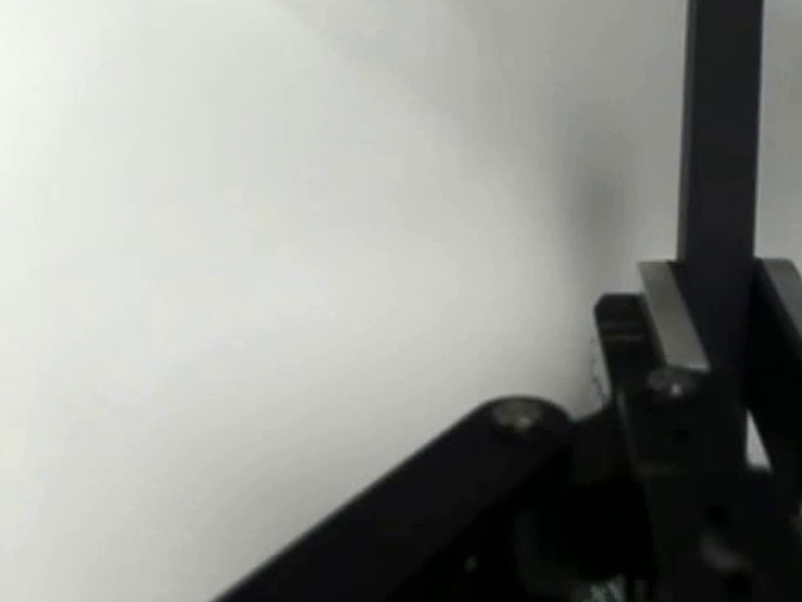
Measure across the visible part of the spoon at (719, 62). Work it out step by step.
Real size ≈ 1.2 cm
Edges: (685, 61), (761, 64)
Size in pixels = √((761 - 685)² + (64 - 61)²) = 76 px
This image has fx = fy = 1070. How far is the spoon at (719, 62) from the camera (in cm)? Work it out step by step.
Distance = focal length × real size / size in pixels = 1070 × 1.2 / 76 = 16.9 cm
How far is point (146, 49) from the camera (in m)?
0.342
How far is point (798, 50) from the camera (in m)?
0.324
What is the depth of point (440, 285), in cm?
29.2
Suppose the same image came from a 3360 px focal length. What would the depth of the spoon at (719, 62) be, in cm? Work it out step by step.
Distance = focal length × real size / size in pixels = 3360 × 1.2 / 76 = 53.1 cm
